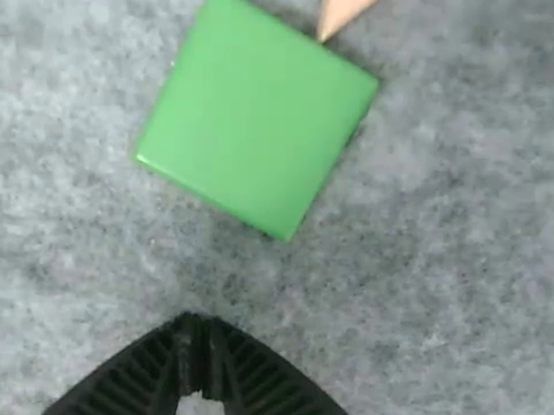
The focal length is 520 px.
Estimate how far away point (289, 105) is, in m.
0.095
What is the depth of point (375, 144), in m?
0.107
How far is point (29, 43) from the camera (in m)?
0.100
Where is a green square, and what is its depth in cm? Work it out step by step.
Location: (259, 113)
Endpoints: (203, 198), (299, 32)
Size in pixels = √((299 − 203)² + (198 − 32)²) = 192 px
Real size ≈ 3.4 cm
Depth = focal length × real size / size in pixels = 520 × 3.4 / 192 = 9.2 cm
